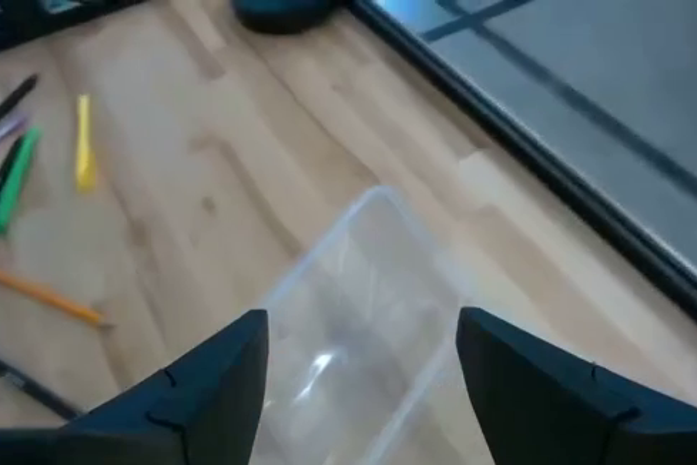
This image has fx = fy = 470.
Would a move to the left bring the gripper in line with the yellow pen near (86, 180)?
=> Yes
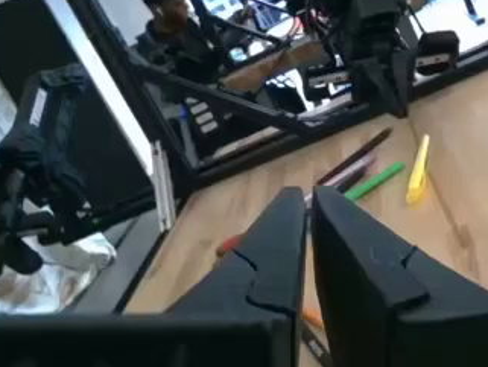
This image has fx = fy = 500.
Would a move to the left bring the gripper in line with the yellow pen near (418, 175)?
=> No
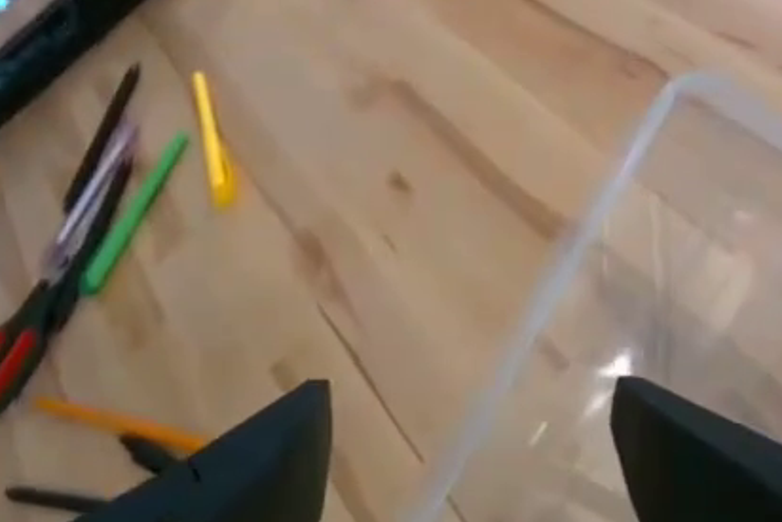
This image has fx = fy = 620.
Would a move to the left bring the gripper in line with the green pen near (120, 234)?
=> Yes
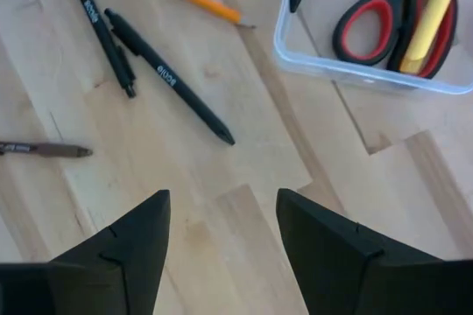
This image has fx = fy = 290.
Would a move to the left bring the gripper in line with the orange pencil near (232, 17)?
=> No
